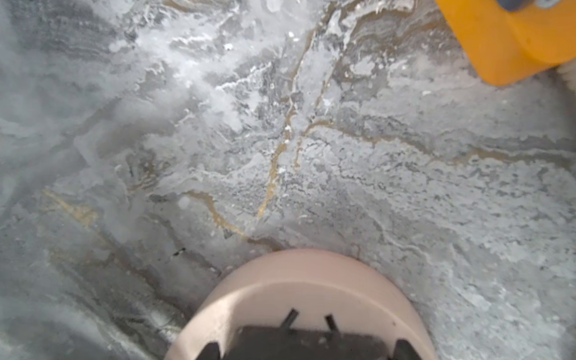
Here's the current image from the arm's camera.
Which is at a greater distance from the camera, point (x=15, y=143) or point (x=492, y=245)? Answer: Point (x=15, y=143).
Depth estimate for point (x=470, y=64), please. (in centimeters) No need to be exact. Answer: ~12 cm.
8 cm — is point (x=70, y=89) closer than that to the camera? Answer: No.
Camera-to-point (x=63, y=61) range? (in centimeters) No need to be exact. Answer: ~14 cm.
